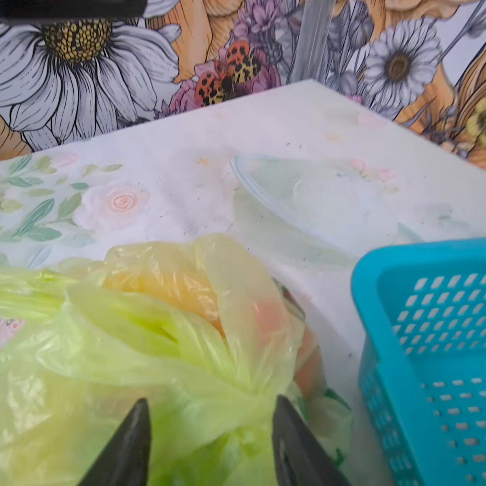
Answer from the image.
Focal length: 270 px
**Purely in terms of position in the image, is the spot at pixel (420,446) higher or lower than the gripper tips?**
lower

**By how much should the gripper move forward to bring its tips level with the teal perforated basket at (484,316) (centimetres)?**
9.0

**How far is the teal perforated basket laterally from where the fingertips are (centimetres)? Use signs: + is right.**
19.5

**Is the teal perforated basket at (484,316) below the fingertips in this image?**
no

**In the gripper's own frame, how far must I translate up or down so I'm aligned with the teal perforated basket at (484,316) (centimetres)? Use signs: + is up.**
-3.3

